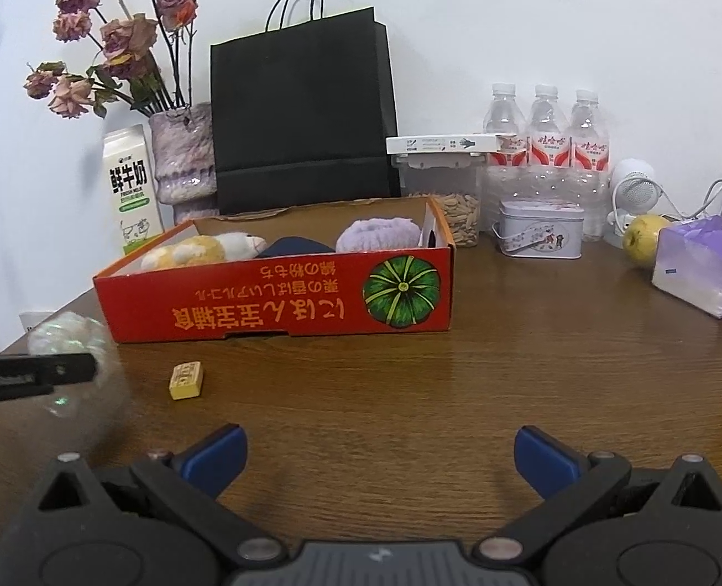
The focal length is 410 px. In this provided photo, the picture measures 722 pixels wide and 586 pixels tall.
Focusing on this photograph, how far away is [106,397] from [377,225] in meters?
0.316

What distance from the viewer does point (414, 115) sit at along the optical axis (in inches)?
22.56

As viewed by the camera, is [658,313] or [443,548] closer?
[443,548]

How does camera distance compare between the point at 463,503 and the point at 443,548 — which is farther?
the point at 463,503

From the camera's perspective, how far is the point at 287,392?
266 millimetres

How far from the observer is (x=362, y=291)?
31.2 cm

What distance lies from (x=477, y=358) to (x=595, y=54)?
0.516 meters

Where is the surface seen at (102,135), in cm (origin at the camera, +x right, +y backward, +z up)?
(-54.5, -69.9, 34.6)

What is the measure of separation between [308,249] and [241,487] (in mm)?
277

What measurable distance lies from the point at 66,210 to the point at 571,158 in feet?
3.425

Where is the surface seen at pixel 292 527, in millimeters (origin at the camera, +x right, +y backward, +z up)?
(-33, -164, -106)

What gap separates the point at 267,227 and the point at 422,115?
0.921ft

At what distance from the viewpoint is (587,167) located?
487mm

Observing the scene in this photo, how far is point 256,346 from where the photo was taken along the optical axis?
329 mm

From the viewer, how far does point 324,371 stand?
0.287 metres

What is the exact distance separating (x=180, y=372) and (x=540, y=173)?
497mm

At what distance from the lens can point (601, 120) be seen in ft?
1.550

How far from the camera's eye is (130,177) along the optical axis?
0.546 metres

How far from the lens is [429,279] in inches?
11.96

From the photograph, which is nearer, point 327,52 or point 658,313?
point 658,313

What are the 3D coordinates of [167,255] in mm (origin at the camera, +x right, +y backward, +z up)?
(-191, -375, 40)

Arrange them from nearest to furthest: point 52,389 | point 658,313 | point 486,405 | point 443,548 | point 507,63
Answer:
point 443,548 < point 52,389 < point 486,405 < point 658,313 < point 507,63

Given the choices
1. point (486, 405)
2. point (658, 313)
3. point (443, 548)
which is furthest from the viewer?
point (658, 313)
